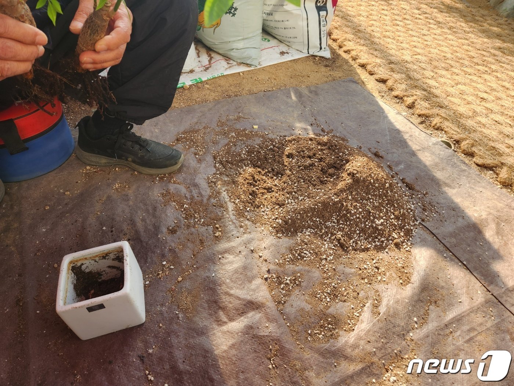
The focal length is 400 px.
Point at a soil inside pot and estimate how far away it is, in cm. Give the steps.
Position in the image: (95, 282)
Opposite edges: (73, 283), (123, 282)
Size in pixels = √((123 − 73)² + (283 − 282)²) = 50 px
Actual size ≈ 9.8 cm
Depth = focal length × actual size / size in pixels = 400 × 9.8 / 50 = 78.4 cm
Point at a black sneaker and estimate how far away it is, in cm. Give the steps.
Position in the image: (126, 150)
Opposite edges: (78, 141), (182, 161)
Size in pixels = √((182 − 78)² + (161 − 141)²) = 106 px
Actual size ≈ 28.1 cm
Depth = focal length × actual size / size in pixels = 400 × 28.1 / 106 = 106.0 cm
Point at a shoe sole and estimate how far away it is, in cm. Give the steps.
Position in the image: (130, 164)
Opposite edges: (77, 156), (176, 170)
Size in pixels = √((176 − 77)² + (170 − 156)²) = 100 px
Actual size ≈ 26.7 cm
Depth = focal length × actual size / size in pixels = 400 × 26.7 / 100 = 106.8 cm
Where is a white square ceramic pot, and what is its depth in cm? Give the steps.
Position in the image: (101, 290)
Opposite edges: (77, 335), (126, 242)
Size in pixels = √((126 − 77)² + (335 − 242)²) = 105 px
Actual size ≈ 20.0 cm
Depth = focal length × actual size / size in pixels = 400 × 20.0 / 105 = 76.2 cm
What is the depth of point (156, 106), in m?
1.006
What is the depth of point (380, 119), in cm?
134.8
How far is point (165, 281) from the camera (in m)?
0.874
